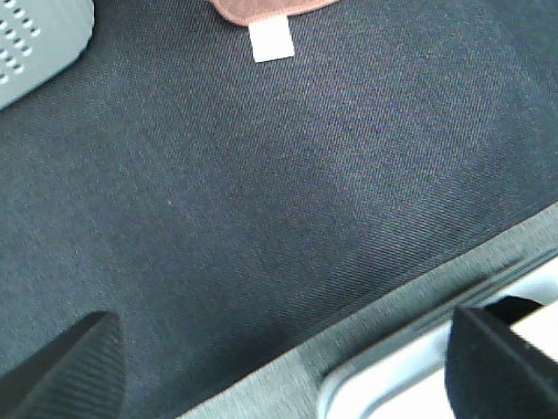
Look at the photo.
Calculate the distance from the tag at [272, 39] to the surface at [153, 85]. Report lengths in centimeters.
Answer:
8.3 centimeters.
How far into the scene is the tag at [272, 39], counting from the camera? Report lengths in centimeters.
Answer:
35.8 centimeters.
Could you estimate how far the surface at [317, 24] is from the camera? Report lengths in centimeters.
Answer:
36.0 centimeters.
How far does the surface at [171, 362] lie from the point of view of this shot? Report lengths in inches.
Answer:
12.7 inches.
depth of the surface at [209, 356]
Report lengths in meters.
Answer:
0.323 meters.
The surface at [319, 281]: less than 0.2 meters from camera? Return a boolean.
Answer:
False
